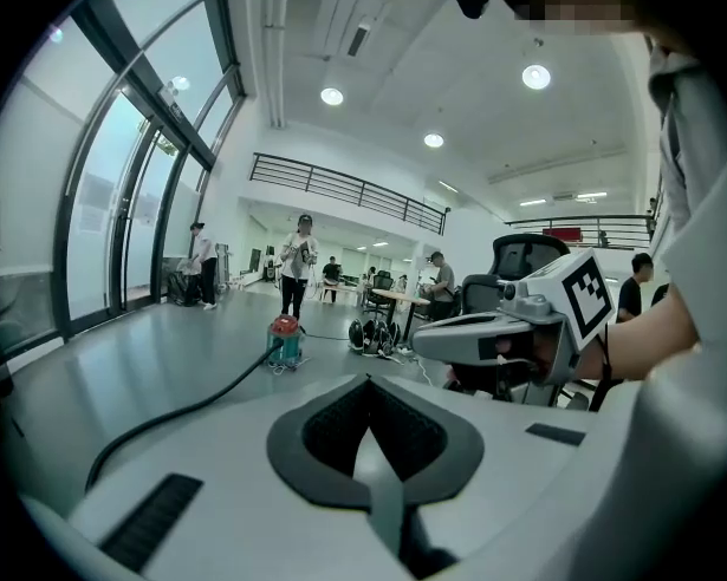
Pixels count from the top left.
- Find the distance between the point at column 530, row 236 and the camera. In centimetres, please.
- About 42.1 centimetres
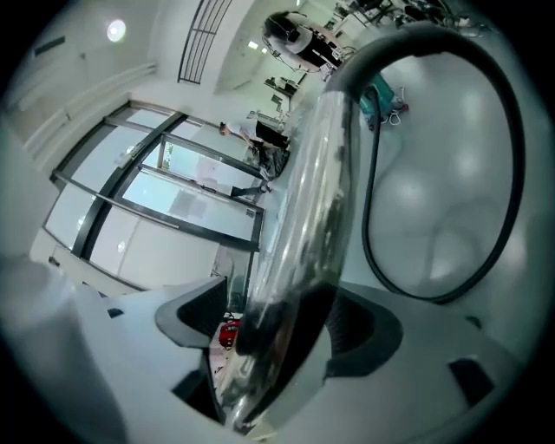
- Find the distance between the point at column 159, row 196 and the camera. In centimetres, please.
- About 166.5 centimetres
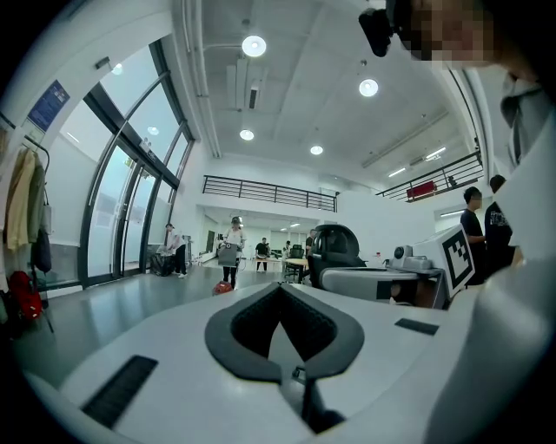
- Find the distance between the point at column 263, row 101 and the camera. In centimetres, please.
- About 373.1 centimetres
